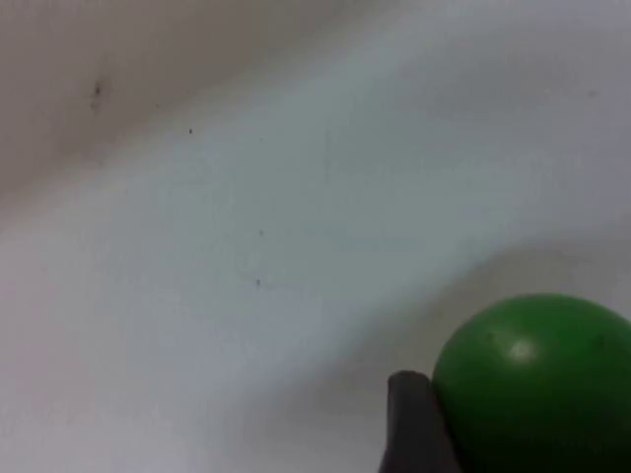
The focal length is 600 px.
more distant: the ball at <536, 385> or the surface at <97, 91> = surface at <97, 91>
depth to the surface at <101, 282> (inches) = 5.8
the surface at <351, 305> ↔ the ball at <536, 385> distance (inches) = 2.2
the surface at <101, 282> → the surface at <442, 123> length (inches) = 3.7
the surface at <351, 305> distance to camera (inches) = 5.8
